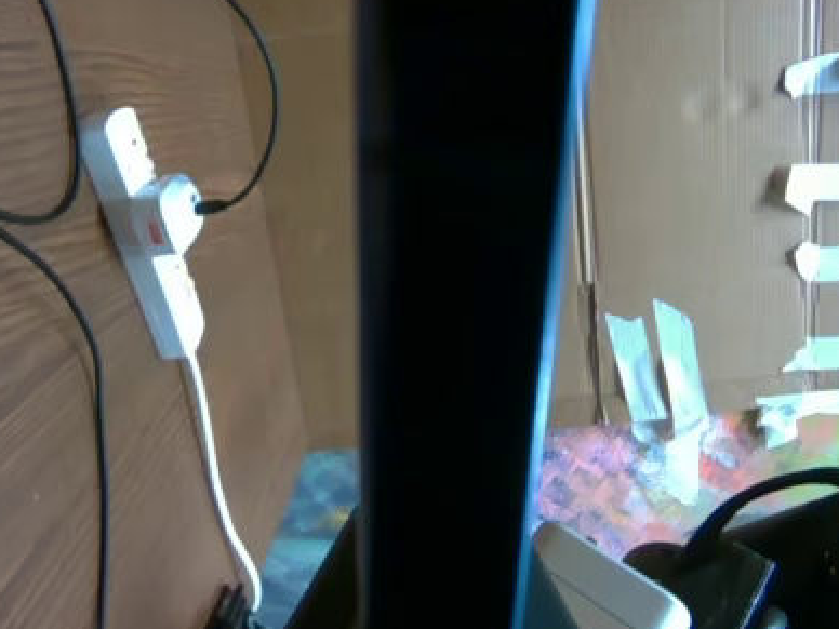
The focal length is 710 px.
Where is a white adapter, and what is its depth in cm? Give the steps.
Pixel: (148, 202)
Endpoints: (117, 244), (199, 214)
Size in pixels = sqrt((199 - 117)**2 + (244 - 214)**2) = 87 px
Physical size ~ 6.3 cm
Depth = focal length * physical size / size in pixels = 710 * 6.3 / 87 = 51.4 cm
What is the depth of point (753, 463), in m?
1.07
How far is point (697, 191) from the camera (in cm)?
96.3
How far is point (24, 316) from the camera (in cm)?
40.9
